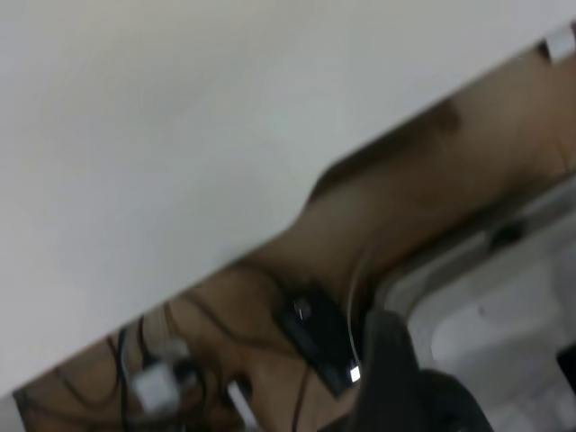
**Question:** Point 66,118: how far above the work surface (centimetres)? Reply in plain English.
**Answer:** Point 66,118 is 0.0 cm above the work surface.

